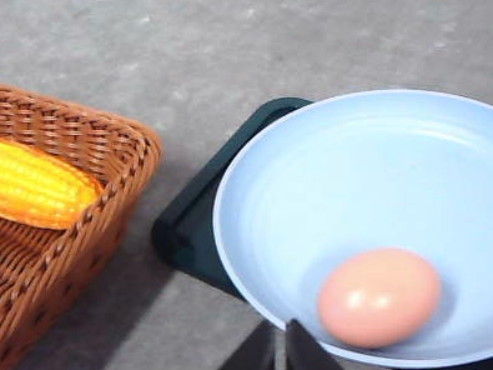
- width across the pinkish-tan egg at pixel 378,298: 5.8 cm
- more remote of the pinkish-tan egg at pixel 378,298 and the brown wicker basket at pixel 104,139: the brown wicker basket
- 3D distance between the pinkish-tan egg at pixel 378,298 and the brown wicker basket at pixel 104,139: 18.8 cm
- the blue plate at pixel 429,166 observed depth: 34.8 cm
